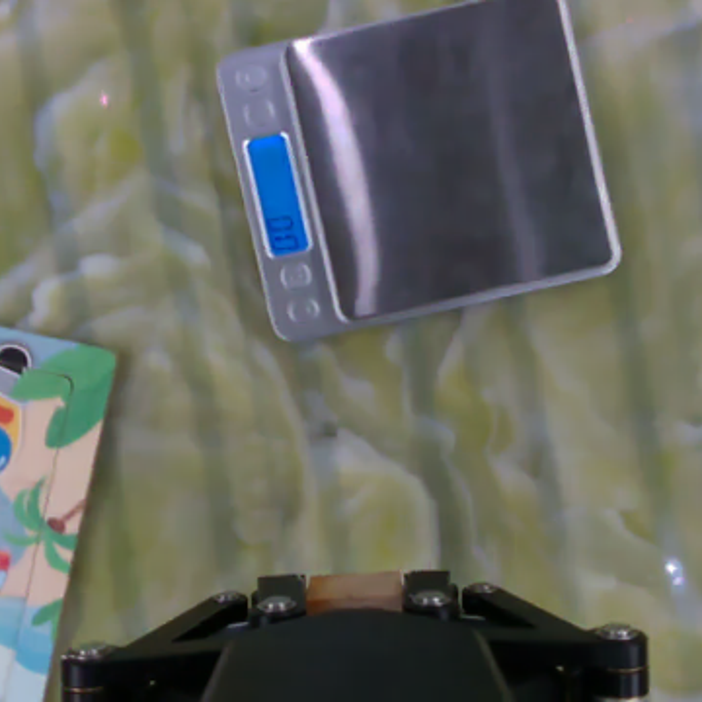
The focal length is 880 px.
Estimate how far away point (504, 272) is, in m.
0.32
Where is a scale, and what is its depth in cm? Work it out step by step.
Pixel: (412, 129)
Endpoints: (246, 202), (591, 126)
Apparent size = sqrt((591 - 246)**2 + (202 - 126)**2) = 353 px
Actual size ~ 12.7 cm
Distance = focal length * actual size / apparent size = 880 * 12.7 / 353 = 31.7 cm
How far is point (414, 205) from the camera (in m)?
0.32
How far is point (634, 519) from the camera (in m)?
0.33
